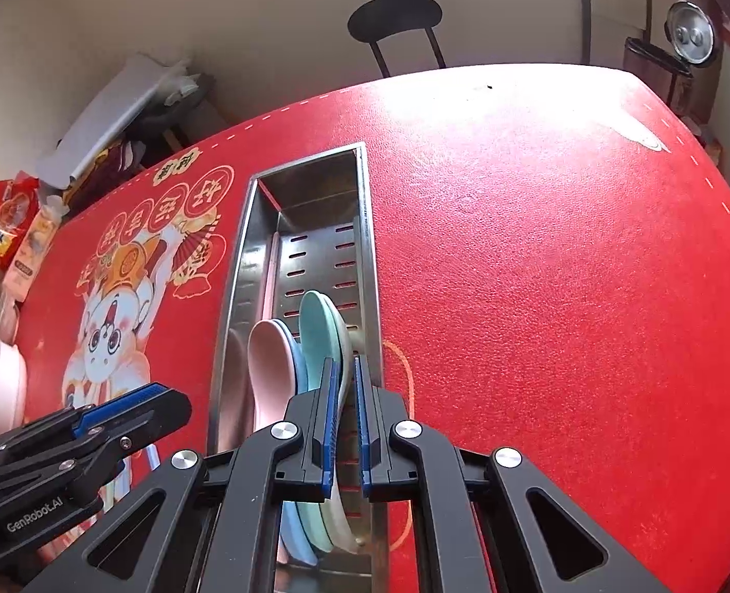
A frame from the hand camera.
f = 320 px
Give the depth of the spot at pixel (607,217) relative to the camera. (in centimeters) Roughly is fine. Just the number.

18

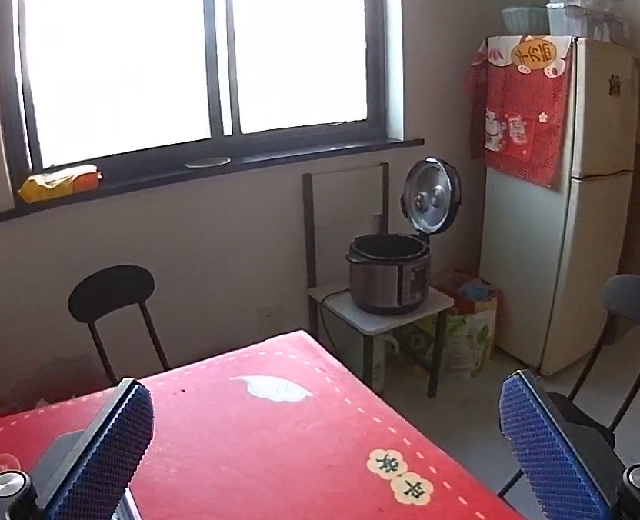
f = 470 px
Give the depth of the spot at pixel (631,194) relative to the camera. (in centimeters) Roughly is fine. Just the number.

178

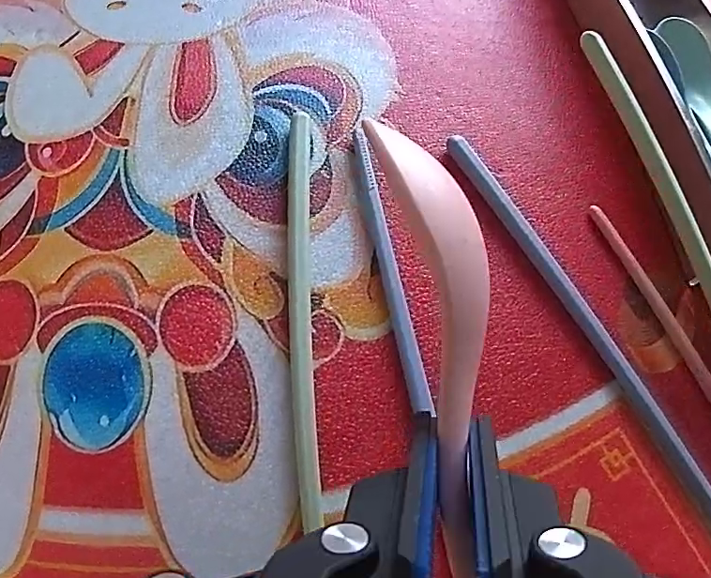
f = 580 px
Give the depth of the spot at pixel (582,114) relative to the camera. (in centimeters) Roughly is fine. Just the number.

26

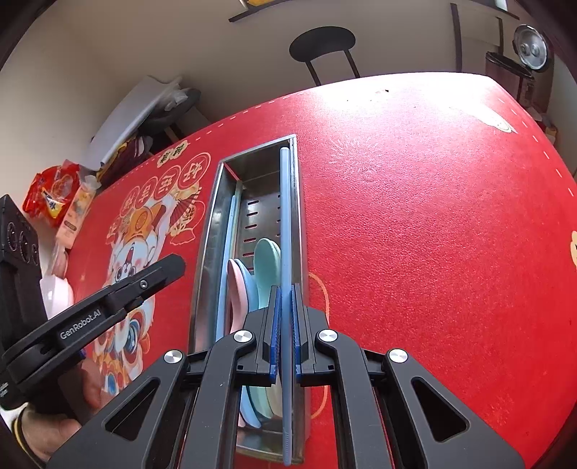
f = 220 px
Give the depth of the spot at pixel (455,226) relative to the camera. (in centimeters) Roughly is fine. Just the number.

15

